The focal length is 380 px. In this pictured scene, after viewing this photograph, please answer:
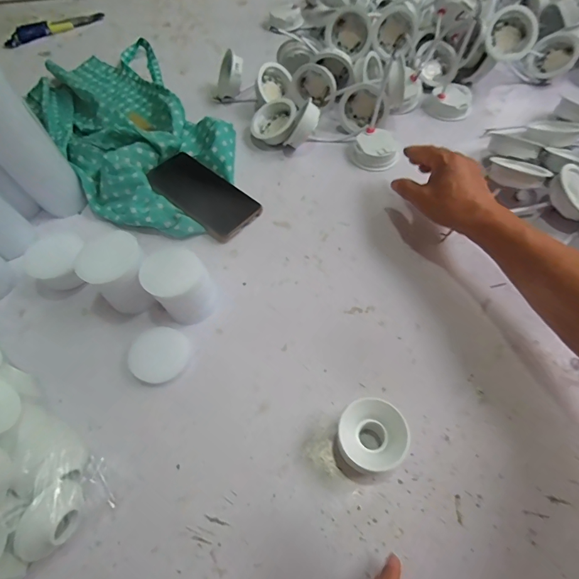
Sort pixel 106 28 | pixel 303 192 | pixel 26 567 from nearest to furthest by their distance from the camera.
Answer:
1. pixel 26 567
2. pixel 303 192
3. pixel 106 28

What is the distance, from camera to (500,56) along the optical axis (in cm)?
57.1

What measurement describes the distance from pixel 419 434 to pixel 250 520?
17.1 cm

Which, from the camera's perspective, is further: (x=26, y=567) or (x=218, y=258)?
(x=218, y=258)

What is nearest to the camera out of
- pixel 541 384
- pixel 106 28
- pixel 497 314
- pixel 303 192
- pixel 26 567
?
pixel 26 567

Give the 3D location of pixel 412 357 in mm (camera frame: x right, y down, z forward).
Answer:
(128, 71, 400)

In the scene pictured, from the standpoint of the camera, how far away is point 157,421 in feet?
1.24

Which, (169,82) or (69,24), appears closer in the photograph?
(169,82)

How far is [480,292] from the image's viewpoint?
437mm

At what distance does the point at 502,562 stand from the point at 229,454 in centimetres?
24.1

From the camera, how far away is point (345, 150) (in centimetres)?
56.9

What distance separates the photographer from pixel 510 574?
0.995ft

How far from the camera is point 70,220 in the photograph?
510mm

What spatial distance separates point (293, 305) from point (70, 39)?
0.73m

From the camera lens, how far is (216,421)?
14.65 inches

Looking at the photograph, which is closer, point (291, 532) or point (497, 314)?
point (291, 532)

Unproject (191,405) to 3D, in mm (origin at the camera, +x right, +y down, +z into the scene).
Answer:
(-98, 115, 381)

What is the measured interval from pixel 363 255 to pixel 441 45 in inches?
16.44

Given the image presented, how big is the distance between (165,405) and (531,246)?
1.246ft

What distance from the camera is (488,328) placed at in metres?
0.41

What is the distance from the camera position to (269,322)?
1.397 feet

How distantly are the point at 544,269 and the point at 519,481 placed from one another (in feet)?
0.62

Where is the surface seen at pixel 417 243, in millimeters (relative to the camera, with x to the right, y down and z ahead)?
(159, -57, 476)
